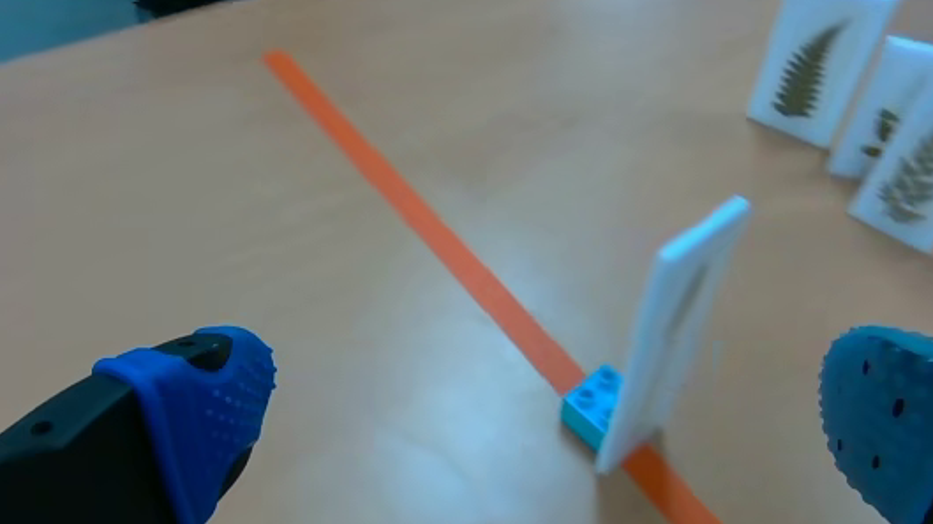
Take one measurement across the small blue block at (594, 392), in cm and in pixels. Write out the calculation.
True size: about 3.7 cm
Edge pixels: (577, 437), (604, 366)
Size in pixels = sqrt((604 - 577)^2 + (437 - 366)^2) = 76 px
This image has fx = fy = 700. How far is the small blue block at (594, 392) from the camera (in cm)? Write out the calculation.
Depth = focal length * true size / size in pixels = 700 * 3.7 / 76 = 34.1 cm
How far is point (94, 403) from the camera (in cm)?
7.9
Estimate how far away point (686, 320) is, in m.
0.27
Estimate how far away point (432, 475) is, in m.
0.33
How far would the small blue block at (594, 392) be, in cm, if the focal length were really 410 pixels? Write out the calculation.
Depth = focal length * true size / size in pixels = 410 * 3.7 / 76 = 20.0 cm
